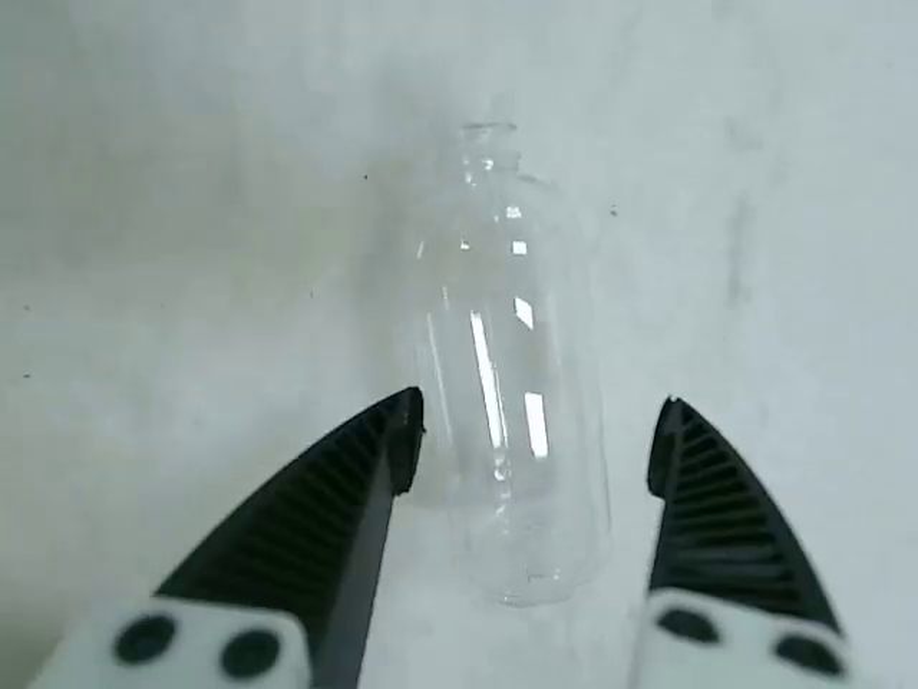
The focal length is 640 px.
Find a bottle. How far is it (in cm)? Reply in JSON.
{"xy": [498, 286], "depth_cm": 17.4}
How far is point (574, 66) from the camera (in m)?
0.16
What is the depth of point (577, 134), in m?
0.17
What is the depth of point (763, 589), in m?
0.09
